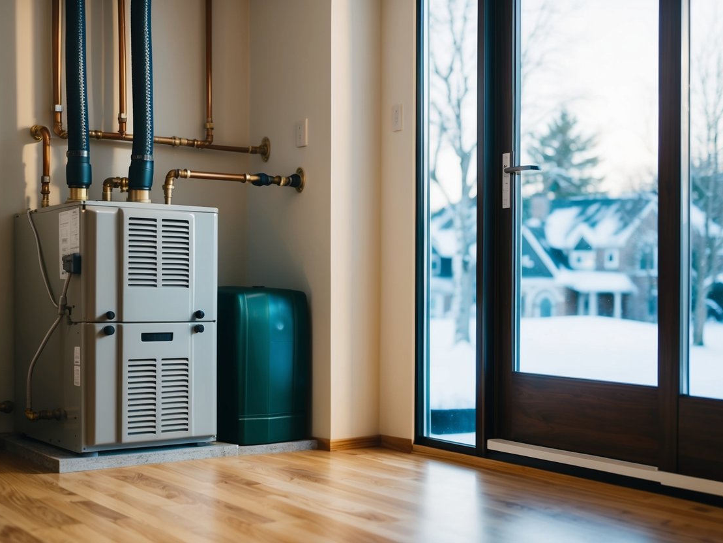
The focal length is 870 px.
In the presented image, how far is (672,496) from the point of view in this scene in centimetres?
263

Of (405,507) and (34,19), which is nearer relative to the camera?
(405,507)

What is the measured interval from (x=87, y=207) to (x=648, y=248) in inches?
74.9

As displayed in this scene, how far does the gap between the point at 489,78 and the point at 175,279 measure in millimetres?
1403

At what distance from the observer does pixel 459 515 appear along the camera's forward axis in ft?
7.94

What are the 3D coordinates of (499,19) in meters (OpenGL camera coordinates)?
(0.52, 0.95, -3.27)

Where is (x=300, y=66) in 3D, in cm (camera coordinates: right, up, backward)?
(-27, 88, -374)

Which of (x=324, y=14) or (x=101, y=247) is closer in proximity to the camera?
(x=101, y=247)

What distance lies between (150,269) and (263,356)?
0.60 m

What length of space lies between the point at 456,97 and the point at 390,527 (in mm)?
1829

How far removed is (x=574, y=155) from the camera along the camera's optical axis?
3.01 m

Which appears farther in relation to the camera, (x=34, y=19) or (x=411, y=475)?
(x=34, y=19)

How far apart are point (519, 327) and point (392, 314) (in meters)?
0.64

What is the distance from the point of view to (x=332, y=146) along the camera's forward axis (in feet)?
11.7

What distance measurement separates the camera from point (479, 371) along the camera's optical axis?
323 cm

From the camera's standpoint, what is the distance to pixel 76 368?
10.1 feet

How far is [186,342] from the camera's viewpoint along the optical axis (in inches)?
127

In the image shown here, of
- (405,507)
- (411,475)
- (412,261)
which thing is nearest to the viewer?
(405,507)

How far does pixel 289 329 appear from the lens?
3.54 metres

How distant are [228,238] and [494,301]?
138cm

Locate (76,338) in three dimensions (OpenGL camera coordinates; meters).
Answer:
(-1.01, -0.24, -3.06)

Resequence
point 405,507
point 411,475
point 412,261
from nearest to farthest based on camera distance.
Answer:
1. point 405,507
2. point 411,475
3. point 412,261

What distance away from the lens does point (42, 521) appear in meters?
2.30
